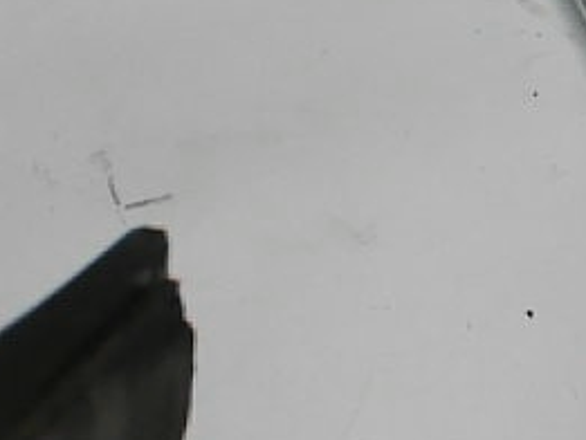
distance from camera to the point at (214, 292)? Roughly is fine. 16 in
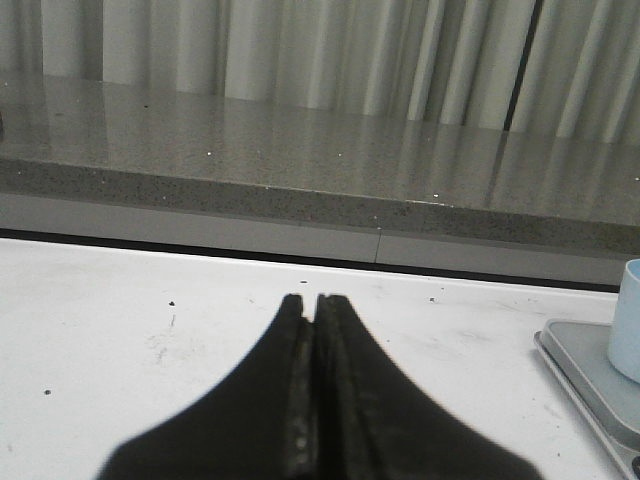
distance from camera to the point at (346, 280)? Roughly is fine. 23 in
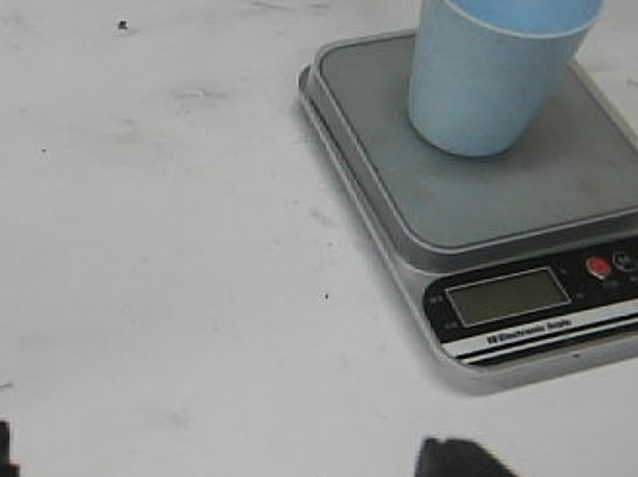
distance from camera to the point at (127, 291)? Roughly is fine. 17 in
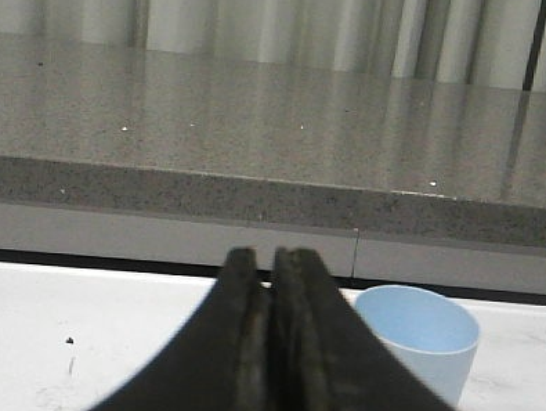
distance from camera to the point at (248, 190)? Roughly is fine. 23 in
